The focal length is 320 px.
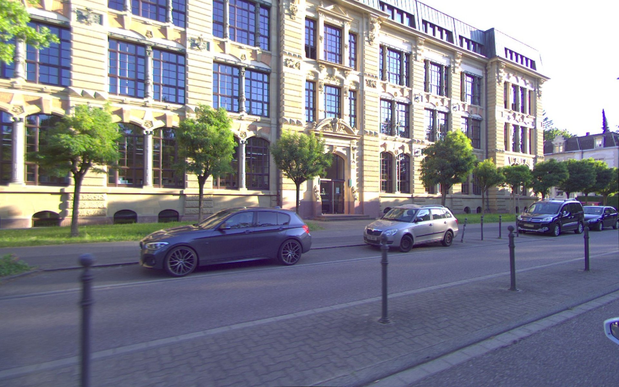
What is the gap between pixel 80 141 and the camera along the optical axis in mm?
11484

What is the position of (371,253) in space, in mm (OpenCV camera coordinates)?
(1825, 1705, 9702)

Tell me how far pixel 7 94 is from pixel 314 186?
17.3m

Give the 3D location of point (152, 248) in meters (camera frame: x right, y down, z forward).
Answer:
(-3.39, 1.06, 6.74)

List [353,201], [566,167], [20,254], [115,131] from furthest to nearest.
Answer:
[566,167] > [353,201] > [115,131] > [20,254]

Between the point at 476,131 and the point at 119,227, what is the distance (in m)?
35.8

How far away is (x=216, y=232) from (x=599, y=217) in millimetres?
23120

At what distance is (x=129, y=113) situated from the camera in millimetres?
17816

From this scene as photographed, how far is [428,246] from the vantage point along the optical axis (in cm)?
1115

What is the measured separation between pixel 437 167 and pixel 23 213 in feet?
77.2

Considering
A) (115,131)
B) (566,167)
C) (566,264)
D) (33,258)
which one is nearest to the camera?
(566,264)

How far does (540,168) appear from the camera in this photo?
3090 cm

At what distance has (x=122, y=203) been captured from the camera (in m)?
17.5

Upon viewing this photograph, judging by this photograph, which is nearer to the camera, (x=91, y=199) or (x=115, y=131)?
(x=115, y=131)

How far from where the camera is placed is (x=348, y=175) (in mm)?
25172

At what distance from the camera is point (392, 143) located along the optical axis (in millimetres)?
28369

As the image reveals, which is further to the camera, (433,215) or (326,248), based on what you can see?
(433,215)

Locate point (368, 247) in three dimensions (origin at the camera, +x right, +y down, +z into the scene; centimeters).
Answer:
(191, 168, 1080)

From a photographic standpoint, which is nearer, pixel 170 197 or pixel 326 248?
pixel 326 248

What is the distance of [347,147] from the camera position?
25.2 meters

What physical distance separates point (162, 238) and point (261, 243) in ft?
7.48

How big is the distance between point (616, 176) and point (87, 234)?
50.7m

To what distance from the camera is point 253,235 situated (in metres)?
7.78
